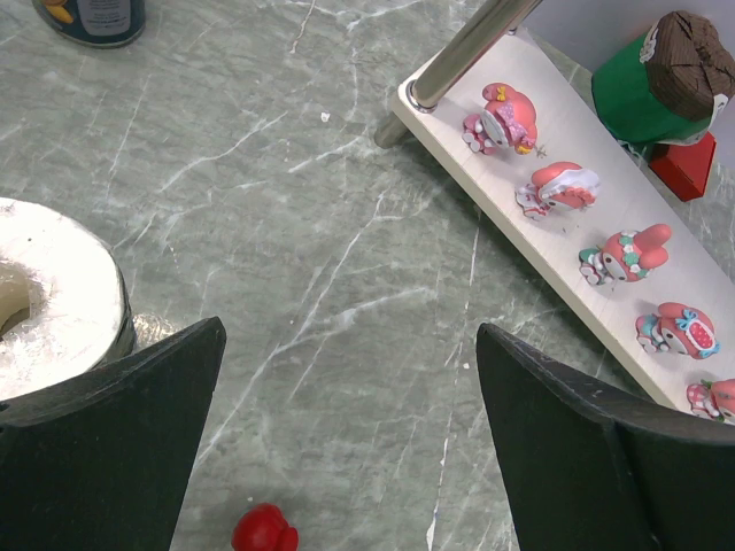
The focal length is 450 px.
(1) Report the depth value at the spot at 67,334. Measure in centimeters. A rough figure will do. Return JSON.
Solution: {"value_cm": 19}
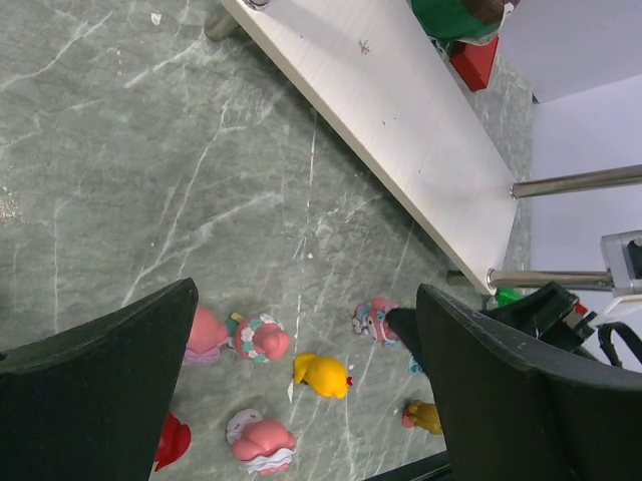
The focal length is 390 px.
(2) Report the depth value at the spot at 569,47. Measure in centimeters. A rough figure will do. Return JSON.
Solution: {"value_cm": 72}
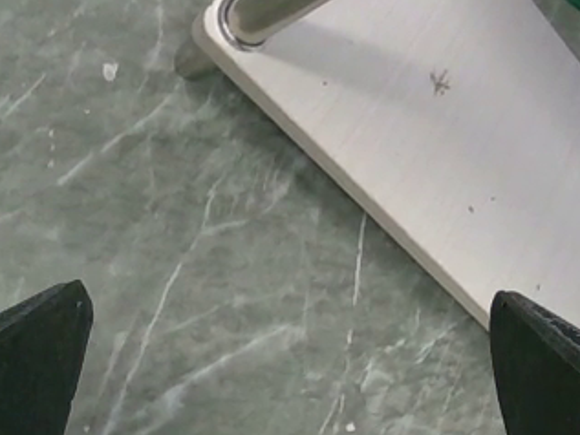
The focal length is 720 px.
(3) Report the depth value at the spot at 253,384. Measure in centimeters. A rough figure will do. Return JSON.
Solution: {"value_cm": 42}
